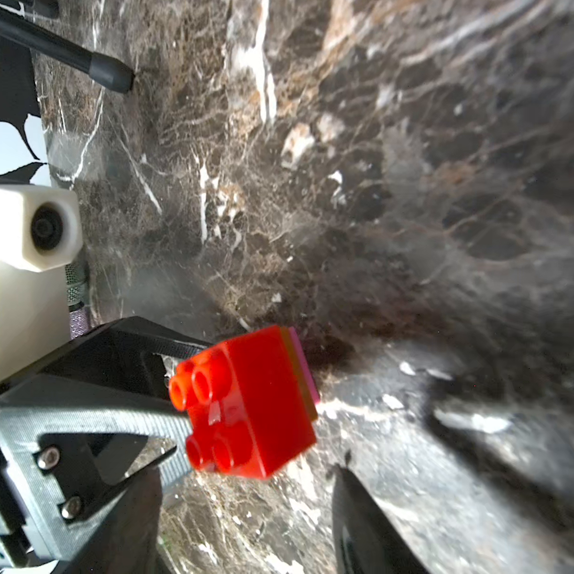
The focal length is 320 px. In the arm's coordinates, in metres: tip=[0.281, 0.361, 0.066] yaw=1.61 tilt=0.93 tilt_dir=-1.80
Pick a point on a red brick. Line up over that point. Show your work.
Red brick: pixel (250, 402)
Where the gripper would land: (348, 414)
Gap right in the image ≈ -0.003 m
Gap up in the image ≈ 0.020 m
Image right, in the arm's axes = (cos(yaw), sin(yaw)) = (cos(1.61), sin(1.61)) = (-0.039, 0.999)
Image up, in the arm's axes = (-sin(yaw), cos(yaw)) = (-0.999, -0.039)
Move = gap right · image right + gap up · image up = -0.003 · (-0.039, 0.999) + 0.020 · (-0.999, -0.039) = (-0.020, -0.004) m
New position = tip + move = (0.281, 0.361) + (-0.020, -0.004) = (0.261, 0.357) m
Length of the move = √((-0.020)² + (-0.004)²) = 0.02040 m
Lined up to begin with (within 0.02 m)? 0.02040 ≥ 0.02, so no
